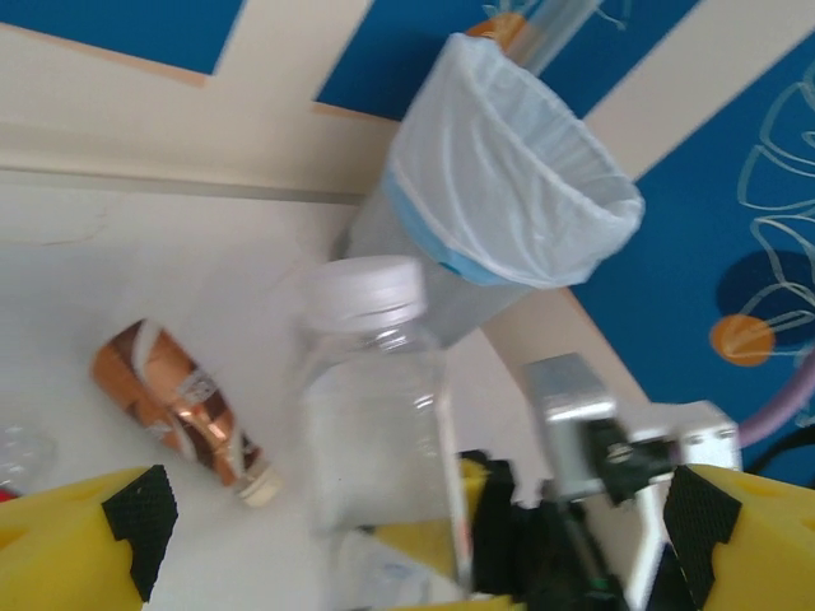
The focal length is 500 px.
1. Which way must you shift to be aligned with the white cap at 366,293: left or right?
Left
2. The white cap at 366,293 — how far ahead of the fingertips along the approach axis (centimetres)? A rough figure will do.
8 centimetres
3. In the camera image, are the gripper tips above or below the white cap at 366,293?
Below
